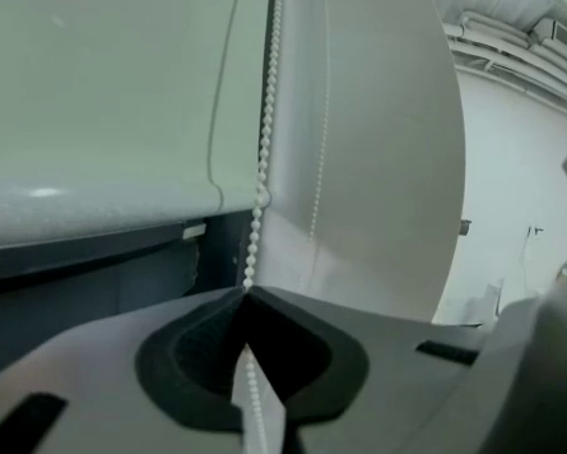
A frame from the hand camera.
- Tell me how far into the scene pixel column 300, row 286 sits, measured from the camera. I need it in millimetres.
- approximately 230mm
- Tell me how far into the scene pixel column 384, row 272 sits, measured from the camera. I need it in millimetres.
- approximately 208mm
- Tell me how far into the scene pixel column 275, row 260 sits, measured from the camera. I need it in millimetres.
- approximately 230mm
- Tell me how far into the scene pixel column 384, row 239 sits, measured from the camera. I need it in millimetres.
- approximately 202mm
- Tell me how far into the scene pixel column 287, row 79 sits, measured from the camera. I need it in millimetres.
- approximately 191mm
